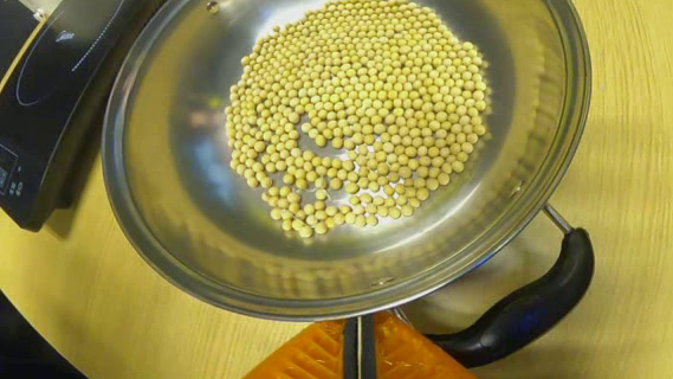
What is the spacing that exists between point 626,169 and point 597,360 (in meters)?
0.12

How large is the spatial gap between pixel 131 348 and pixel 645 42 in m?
0.45

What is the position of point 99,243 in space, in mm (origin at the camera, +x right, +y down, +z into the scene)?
(-199, 56, 273)

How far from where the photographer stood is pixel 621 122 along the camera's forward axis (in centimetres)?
17.7

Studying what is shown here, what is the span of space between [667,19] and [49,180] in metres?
0.52

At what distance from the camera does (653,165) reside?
0.534 ft

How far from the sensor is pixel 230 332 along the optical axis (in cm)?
21.7

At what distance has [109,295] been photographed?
25.5 cm

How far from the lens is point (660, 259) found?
147 mm

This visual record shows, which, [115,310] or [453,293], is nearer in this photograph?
[453,293]

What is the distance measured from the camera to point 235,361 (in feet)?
0.69

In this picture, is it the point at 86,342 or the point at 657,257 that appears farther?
the point at 86,342

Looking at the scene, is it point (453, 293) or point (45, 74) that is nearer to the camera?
point (453, 293)

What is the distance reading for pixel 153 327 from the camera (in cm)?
23.5

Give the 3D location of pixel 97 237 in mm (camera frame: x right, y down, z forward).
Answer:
(-203, 51, 276)

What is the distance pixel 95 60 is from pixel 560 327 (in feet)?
1.36

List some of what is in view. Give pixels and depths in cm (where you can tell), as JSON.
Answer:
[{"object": "black induction cooktop", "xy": [58, 78], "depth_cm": 29.5}, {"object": "wide stainless steel pot", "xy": [345, 114]}]

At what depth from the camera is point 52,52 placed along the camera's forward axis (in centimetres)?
32.4
